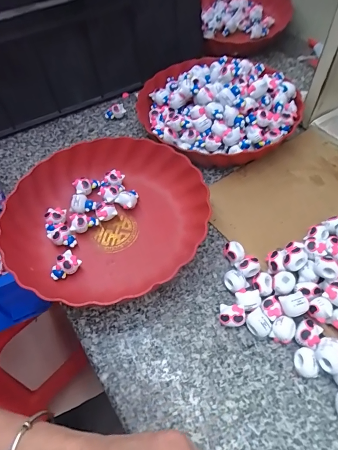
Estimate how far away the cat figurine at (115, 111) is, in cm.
56.0
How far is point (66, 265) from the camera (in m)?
0.38
